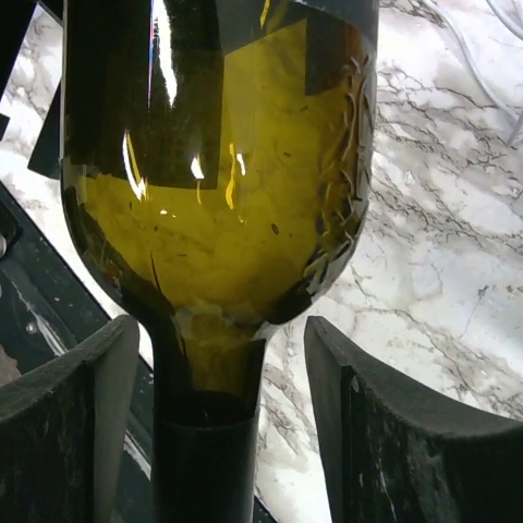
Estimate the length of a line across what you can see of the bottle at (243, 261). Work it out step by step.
Physical size ≈ 6.2 cm
Edge pixels: (84, 261), (347, 261)
Size in pixels = 347 − 84 = 263 px
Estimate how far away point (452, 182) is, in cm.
34.8
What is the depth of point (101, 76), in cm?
9.7
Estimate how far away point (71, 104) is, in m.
0.104
